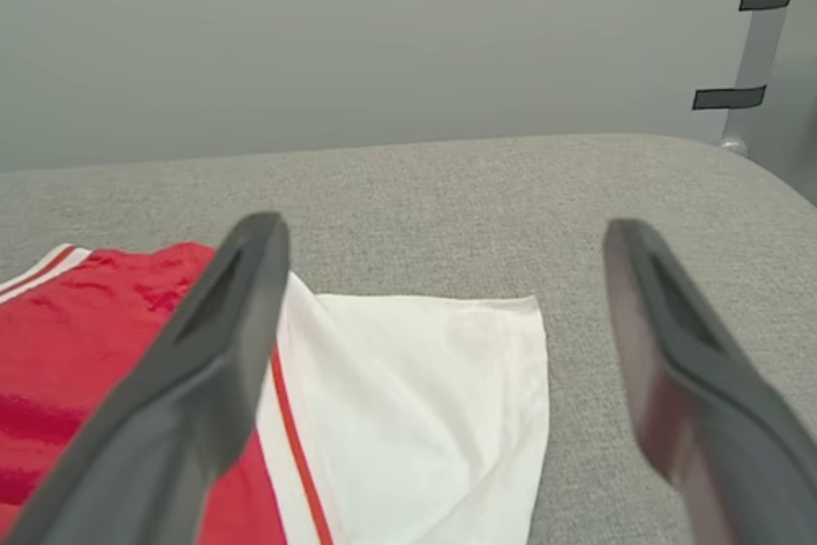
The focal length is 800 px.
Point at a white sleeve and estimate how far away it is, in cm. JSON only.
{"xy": [409, 377], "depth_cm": 29.5}
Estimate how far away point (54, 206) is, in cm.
40.4
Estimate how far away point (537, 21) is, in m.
0.655
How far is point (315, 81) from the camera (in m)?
0.660
